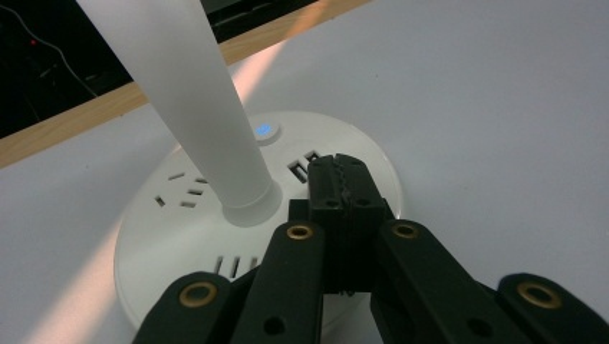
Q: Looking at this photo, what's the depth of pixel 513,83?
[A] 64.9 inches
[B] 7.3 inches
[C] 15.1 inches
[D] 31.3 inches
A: [B] 7.3 inches
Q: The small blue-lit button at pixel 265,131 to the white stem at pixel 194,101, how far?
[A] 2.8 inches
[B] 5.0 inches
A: [A] 2.8 inches
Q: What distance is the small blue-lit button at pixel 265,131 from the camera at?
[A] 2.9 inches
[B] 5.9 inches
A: [B] 5.9 inches
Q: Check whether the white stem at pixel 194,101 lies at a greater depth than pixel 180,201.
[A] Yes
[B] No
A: [B] No
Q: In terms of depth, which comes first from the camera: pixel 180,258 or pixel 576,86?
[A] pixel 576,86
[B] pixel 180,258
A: [B] pixel 180,258
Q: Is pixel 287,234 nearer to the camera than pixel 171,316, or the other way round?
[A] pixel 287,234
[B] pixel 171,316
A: [B] pixel 171,316
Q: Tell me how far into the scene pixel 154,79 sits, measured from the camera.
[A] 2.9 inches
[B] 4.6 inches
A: [A] 2.9 inches
